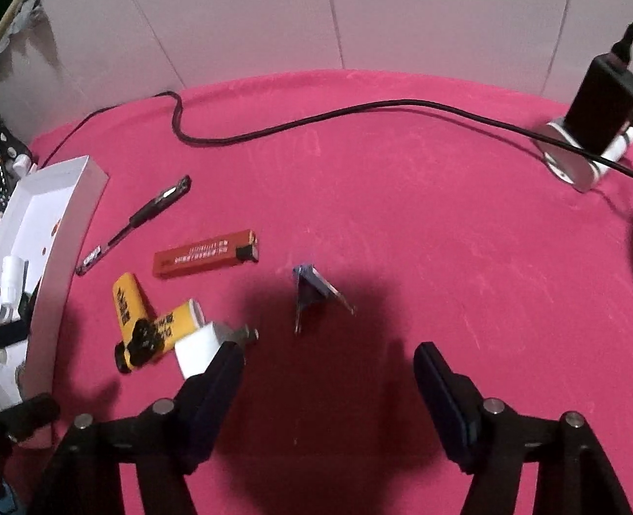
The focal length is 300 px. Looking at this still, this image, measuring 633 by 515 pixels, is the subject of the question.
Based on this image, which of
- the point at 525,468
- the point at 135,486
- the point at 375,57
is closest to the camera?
the point at 525,468

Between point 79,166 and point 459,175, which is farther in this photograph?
point 79,166

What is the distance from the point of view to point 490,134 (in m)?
0.185

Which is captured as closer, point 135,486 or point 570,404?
point 570,404

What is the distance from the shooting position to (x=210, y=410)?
7.6cm

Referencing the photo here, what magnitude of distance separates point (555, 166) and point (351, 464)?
0.782 feet

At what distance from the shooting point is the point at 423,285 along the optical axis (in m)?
0.160

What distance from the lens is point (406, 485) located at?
0.121 metres

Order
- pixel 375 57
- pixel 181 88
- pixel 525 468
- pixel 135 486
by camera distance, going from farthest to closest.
pixel 181 88, pixel 375 57, pixel 135 486, pixel 525 468

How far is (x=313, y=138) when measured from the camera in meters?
0.217

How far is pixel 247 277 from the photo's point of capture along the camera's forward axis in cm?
18.5

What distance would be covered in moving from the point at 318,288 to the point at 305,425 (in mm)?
76

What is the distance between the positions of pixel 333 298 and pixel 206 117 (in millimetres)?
219

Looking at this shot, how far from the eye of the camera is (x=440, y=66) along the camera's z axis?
211mm

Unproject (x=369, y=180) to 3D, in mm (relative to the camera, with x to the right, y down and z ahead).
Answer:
(35, -50, 192)

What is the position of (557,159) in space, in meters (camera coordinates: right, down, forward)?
(0.174, -0.073, 0.159)

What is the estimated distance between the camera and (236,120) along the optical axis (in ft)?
0.805

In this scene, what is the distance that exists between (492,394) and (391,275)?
0.089m

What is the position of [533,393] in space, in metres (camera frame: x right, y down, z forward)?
(0.118, 0.074, 0.121)

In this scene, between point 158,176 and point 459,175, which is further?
point 158,176

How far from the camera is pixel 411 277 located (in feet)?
0.534

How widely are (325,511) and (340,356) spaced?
0.093 meters
